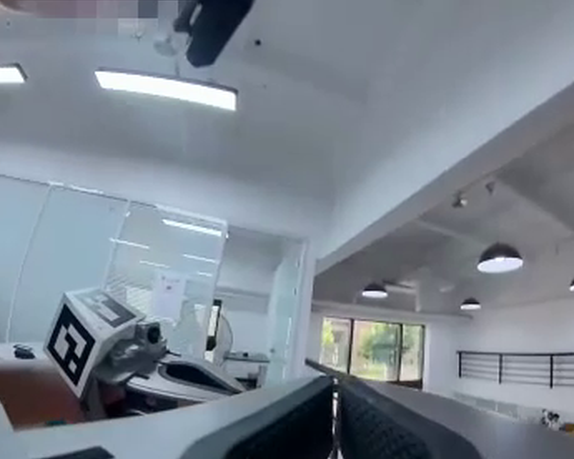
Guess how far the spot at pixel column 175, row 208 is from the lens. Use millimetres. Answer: 2929mm.
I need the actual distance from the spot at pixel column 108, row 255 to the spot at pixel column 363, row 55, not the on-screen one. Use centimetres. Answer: 324.5cm.
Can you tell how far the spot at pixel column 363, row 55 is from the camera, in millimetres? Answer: 2141mm.
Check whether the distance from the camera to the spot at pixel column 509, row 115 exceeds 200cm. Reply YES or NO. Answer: NO.
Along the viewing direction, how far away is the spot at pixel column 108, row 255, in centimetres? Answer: 252.7cm.
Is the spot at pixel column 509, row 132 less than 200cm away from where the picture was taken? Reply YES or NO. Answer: YES.
